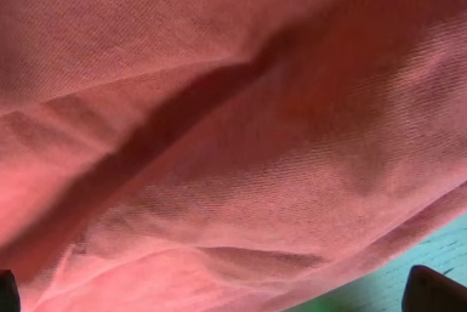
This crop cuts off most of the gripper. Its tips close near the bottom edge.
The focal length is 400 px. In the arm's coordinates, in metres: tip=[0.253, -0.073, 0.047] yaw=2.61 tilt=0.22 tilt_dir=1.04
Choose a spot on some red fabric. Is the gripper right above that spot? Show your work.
Red fabric: at (171, 125)
Going straight down, the gripper lands at: (207, 210)
Error right in the picture: about -0.012 m
Error up in the picture: about 0.011 m
Picture right, in the arm's axes = (cos(yaw), sin(yaw)) = (cos(2.61), sin(2.61)) = (-0.862, 0.507)
Picture up, in the arm's axes = (-sin(yaw), cos(yaw)) = (-0.507, -0.862)
Move = error right * picture right + error up * picture up = -0.012 * (-0.862, 0.507) + 0.011 * (-0.507, -0.862) = (0.005, -0.016) m
New position = tip + move = (0.253, -0.073) + (0.005, -0.016) = (0.258, -0.089) m
Distance to move = sqrt(0.005^2 + (-0.016)^2) = 0.017 m
Lined up (within 0.02 m)? 0.017 < 0.02, so yes
